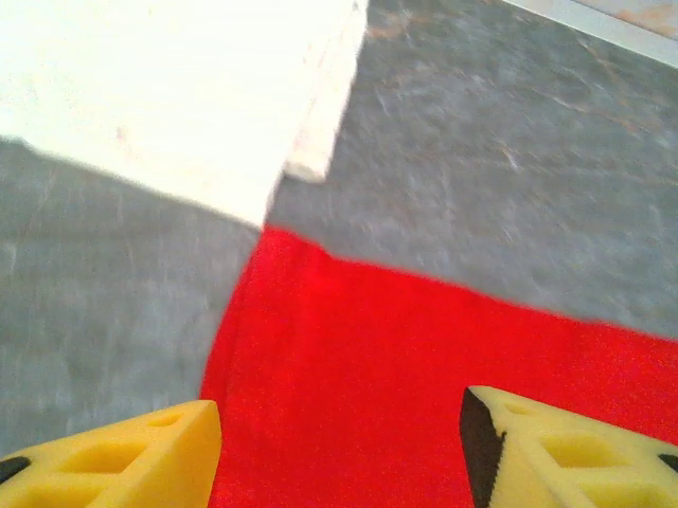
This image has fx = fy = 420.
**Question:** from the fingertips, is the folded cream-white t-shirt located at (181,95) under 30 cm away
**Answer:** yes

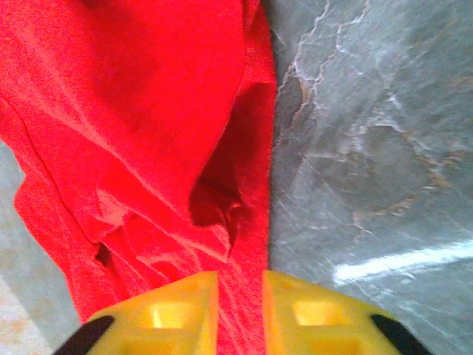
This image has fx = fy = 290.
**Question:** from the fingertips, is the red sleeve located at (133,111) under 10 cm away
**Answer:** yes

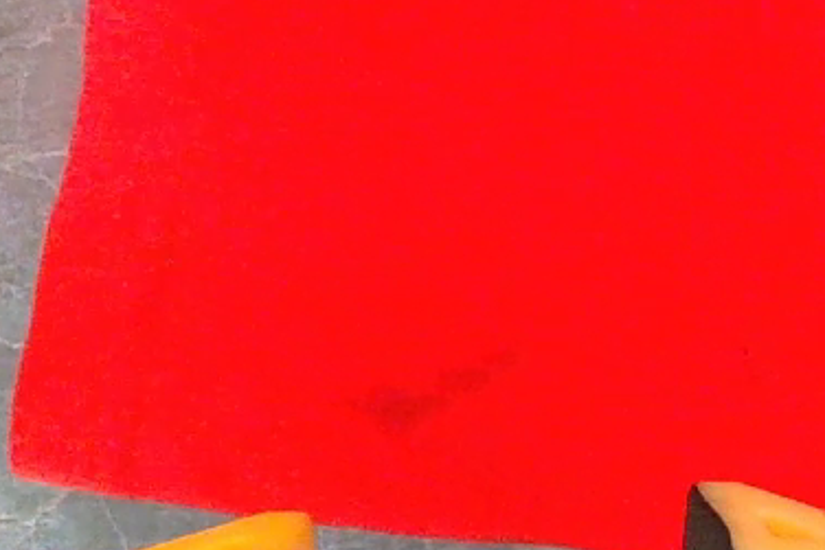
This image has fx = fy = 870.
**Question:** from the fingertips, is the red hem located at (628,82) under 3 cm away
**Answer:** no

